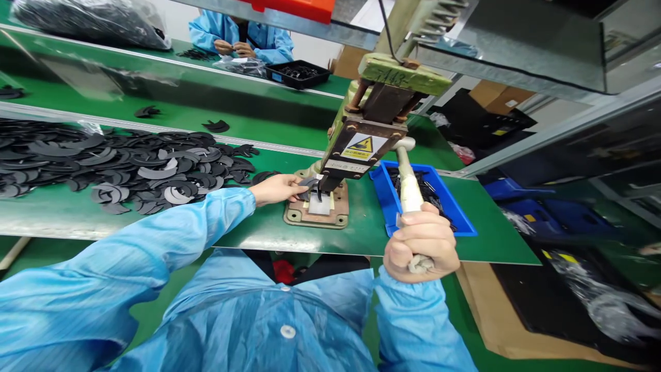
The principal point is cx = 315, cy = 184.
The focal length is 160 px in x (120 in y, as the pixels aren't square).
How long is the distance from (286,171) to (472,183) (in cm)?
90.3

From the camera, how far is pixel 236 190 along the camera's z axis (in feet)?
0.978

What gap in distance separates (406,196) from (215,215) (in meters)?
0.293

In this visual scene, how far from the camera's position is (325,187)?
0.363 meters

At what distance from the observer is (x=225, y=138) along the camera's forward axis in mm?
571

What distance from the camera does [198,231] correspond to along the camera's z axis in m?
0.245

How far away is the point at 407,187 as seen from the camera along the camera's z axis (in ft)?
0.788

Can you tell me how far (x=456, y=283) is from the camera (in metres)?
1.471

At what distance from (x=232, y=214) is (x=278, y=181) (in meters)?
0.123

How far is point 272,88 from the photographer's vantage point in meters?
0.854

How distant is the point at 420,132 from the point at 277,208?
1.129m

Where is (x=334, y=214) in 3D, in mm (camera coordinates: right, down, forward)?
(48, 102, 416)

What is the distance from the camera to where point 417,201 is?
8.98 inches

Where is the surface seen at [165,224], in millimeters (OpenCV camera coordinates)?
(-211, 74, 232)

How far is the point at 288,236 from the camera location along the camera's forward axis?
0.392 metres

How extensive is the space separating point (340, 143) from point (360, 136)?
2.9 centimetres

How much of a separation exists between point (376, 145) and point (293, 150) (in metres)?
0.404

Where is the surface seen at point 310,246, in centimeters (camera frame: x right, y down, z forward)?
(-1.2, 19.6, 39.2)

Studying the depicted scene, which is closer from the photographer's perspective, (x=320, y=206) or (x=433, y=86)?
(x=433, y=86)
